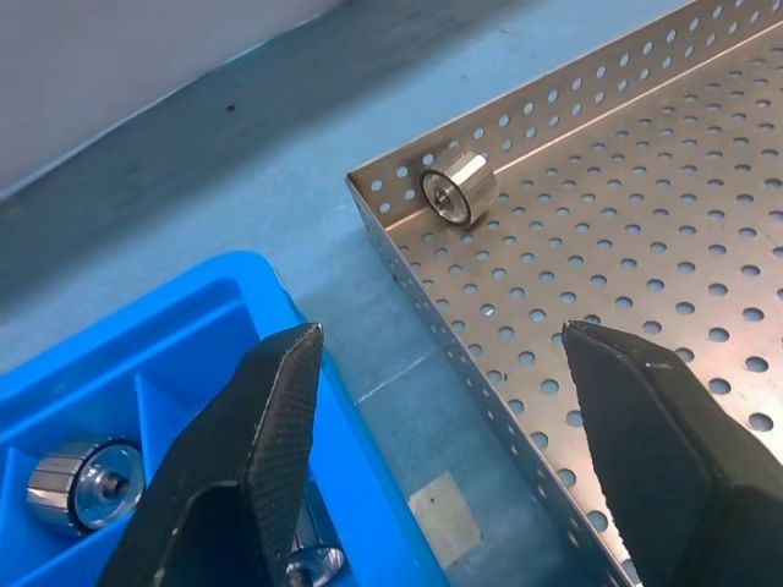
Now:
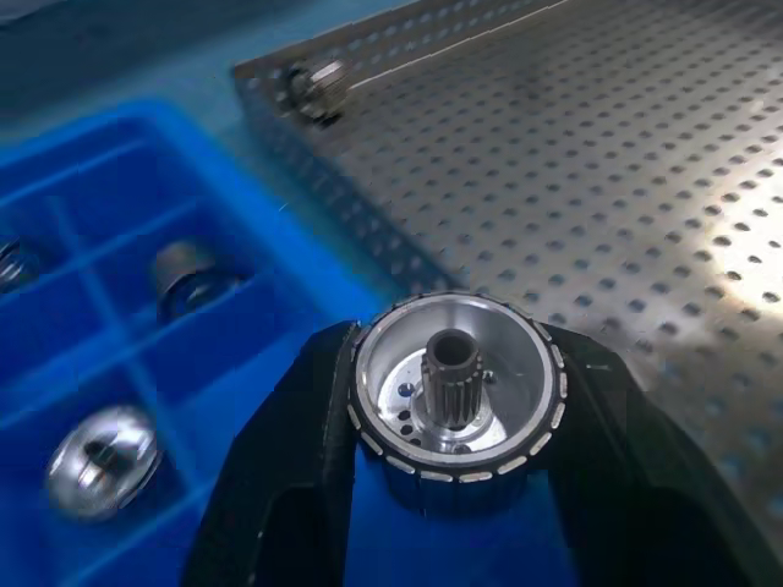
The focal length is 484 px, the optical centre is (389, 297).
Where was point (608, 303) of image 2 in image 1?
out of view
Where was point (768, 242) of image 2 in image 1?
out of view
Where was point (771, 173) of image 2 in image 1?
out of view
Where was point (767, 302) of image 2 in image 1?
out of view
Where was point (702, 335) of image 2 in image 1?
out of view
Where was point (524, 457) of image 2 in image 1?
on the gripper
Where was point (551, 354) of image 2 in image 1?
on the gripper
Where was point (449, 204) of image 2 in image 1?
hidden
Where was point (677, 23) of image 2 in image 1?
out of view
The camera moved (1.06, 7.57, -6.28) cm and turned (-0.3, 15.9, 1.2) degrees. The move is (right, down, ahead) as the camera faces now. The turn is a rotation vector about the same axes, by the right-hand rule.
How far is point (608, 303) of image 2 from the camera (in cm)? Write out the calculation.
In image 1: out of view, so can't triangulate
Estimated depth ≈ 20.2 cm
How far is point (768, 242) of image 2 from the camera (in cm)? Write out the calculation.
In image 1: out of view, so can't triangulate
Estimated depth ≈ 21.5 cm
